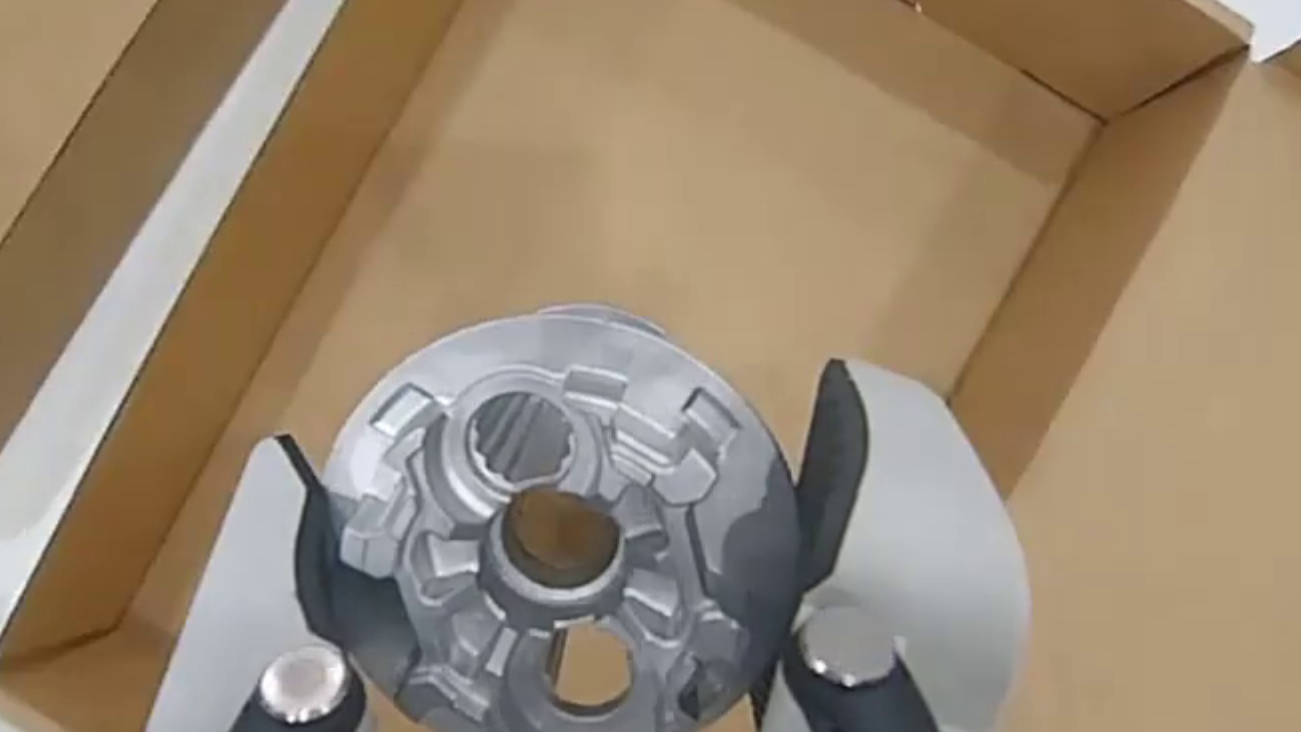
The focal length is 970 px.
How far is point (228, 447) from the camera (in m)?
0.317
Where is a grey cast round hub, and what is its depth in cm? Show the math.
Pixel: (550, 625)
Endpoints: (423, 725), (698, 362)
Span in pixels = sqrt((698 - 423)^2 + (725 - 362)^2) = 455 px
Physical span ≈ 5.3 cm
Depth = focal length * physical span / span in pixels = 970 * 5.3 / 455 = 11.3 cm
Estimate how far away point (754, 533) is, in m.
0.109
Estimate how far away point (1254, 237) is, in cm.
23.6
